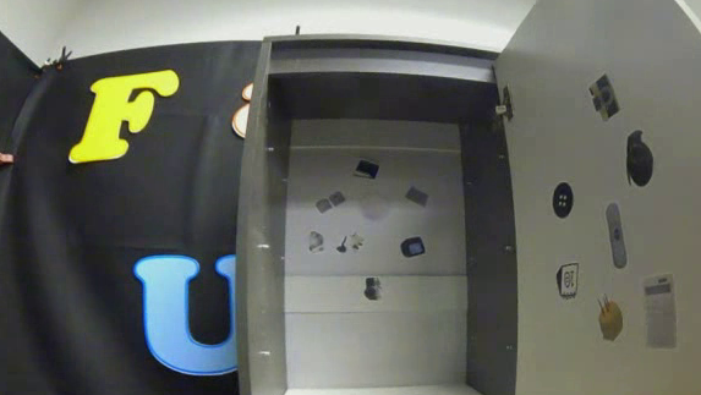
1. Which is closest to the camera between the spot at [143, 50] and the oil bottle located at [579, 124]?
There isn't an oil bottle in this view.
2. How far does the spot at [144, 144] lie from the point of view of this shot?
37.9 inches.
3. please estimate depth for the grey cabinet located at [379, 247]
30.0 inches.
4. Calculate the distance from the spot at [179, 292] to the spot at [281, 234].
13.7 inches.
